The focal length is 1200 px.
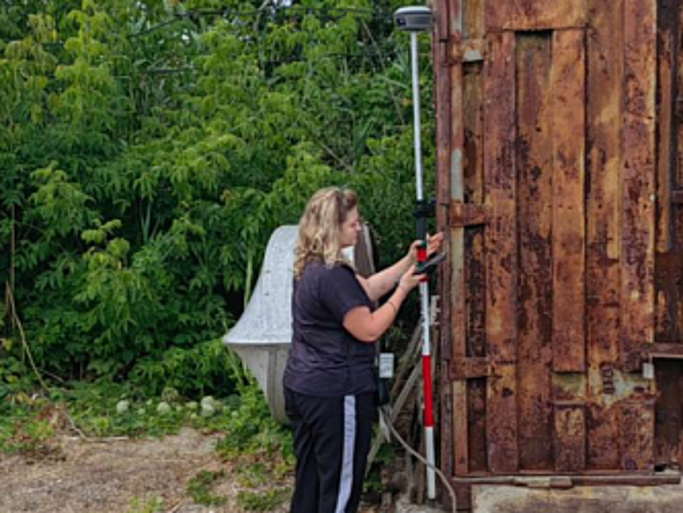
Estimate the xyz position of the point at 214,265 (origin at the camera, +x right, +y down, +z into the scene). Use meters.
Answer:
(-1.01, 0.08, 9.59)

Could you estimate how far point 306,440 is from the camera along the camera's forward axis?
5.41 metres

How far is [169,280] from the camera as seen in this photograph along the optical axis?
9353 mm

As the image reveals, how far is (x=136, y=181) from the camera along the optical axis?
31.1 feet

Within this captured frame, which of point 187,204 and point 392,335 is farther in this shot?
point 187,204

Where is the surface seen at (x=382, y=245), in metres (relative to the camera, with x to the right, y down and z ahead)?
(0.29, -0.08, 8.47)

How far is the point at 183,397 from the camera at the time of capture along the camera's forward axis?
9.43m

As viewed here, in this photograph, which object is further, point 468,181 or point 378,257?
point 378,257

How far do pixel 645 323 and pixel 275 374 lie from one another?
8.95ft

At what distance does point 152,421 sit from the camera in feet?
29.1

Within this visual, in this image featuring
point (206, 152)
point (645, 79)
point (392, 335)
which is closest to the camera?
point (645, 79)

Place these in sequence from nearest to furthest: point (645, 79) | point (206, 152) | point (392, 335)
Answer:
point (645, 79) → point (392, 335) → point (206, 152)

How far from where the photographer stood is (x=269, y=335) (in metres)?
7.52

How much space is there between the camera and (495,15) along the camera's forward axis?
5428mm

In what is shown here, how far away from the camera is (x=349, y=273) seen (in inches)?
207

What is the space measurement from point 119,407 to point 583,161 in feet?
15.9

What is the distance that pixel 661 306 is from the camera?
557 cm

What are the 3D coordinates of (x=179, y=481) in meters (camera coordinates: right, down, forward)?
(-1.04, 1.44, 7.60)

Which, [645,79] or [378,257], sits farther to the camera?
[378,257]

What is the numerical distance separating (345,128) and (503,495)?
17.5 feet

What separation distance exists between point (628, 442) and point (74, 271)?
17.3ft

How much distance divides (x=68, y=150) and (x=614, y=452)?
18.5 feet

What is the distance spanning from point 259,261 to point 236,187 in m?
0.61
